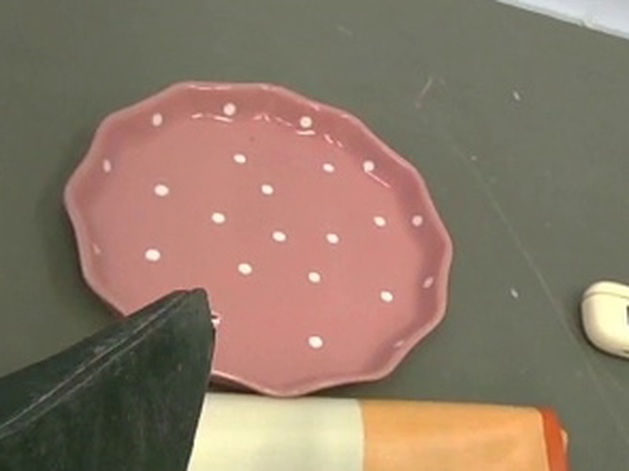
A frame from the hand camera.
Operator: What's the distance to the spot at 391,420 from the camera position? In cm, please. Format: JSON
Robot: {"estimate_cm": 38.0}
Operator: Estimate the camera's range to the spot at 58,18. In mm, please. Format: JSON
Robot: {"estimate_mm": 512}
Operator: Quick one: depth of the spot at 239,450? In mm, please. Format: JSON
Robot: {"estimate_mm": 358}
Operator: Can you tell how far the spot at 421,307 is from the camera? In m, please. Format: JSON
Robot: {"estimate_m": 0.440}
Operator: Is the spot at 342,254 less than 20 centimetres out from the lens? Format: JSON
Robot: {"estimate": false}
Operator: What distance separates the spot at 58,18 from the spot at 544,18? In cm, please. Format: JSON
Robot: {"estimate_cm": 39.7}
